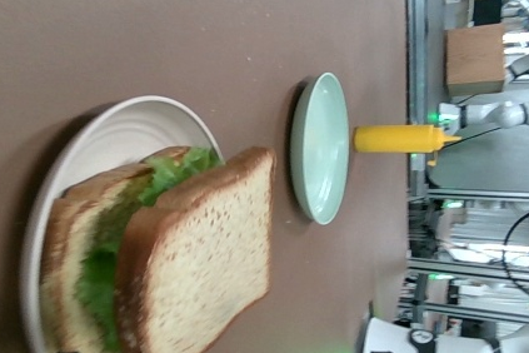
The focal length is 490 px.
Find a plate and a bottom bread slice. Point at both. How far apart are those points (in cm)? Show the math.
Plate: pixel (319, 138), depth ~ 67.6 cm
Bottom bread slice: pixel (194, 259), depth ~ 27.2 cm
Gap in the image plane ~ 15.8 cm
Depth gap = 67.6 - 27.2 = 40.4 cm
Distance = sqrt(gap in the image plane**2 + depth gap**2) = sqrt(15.8**2 + 40.4**2) = 43.4 cm
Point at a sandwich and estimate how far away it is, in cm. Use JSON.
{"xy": [158, 247], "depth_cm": 23.7}
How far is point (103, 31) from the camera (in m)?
0.294
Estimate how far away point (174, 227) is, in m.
0.247
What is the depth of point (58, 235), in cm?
24.0
